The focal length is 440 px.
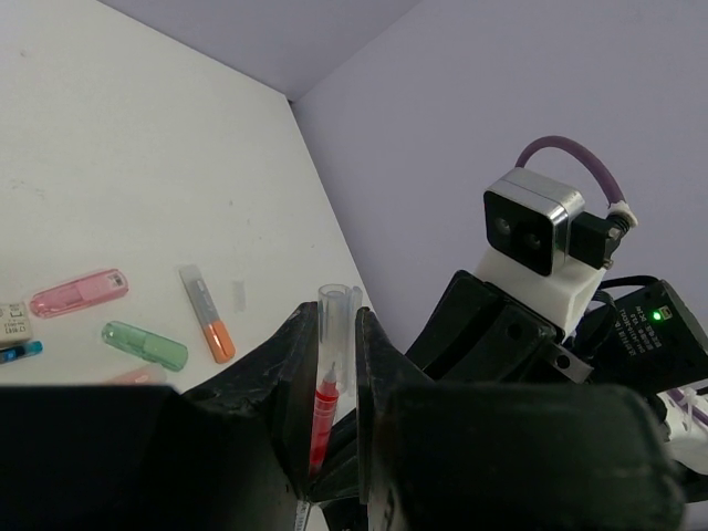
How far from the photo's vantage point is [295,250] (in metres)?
0.705

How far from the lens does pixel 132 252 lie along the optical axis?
1.487 ft

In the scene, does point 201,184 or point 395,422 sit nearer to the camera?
point 395,422

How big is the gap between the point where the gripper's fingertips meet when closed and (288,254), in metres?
0.544

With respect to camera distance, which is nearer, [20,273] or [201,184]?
[20,273]

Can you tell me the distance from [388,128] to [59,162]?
590 millimetres

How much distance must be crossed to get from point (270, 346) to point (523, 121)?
761 mm

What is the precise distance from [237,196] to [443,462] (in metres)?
0.647

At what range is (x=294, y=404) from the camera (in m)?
0.079

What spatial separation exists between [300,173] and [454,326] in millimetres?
678

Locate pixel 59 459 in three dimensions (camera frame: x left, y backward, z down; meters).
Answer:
(0.021, -0.030, 0.013)

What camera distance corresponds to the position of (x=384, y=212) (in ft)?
2.861

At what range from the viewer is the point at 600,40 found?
68.2 cm

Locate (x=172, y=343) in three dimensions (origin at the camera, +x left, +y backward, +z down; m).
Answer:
(0.184, -0.437, 0.075)

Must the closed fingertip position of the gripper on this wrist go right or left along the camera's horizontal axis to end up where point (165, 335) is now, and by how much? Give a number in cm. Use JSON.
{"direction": "left", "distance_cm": 18.7}

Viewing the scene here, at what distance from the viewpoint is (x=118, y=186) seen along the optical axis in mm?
475

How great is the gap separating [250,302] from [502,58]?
0.601 meters

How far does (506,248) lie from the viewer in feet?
0.723

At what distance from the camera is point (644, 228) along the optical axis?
66.4 centimetres

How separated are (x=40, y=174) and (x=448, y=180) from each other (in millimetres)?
624

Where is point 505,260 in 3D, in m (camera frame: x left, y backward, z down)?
(-0.078, -0.224, -0.005)

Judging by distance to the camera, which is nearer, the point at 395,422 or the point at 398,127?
the point at 395,422

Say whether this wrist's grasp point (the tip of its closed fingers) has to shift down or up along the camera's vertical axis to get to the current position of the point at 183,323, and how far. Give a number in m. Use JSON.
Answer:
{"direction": "down", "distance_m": 0.042}

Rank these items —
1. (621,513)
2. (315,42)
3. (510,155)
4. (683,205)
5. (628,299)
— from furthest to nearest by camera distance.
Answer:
(315,42), (510,155), (683,205), (628,299), (621,513)

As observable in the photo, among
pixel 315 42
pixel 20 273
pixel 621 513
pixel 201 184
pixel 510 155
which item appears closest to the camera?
pixel 621 513

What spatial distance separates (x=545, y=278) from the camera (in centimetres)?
20.9

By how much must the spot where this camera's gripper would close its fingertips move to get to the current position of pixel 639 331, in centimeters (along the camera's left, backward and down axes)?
(-16.2, -8.5, 1.7)
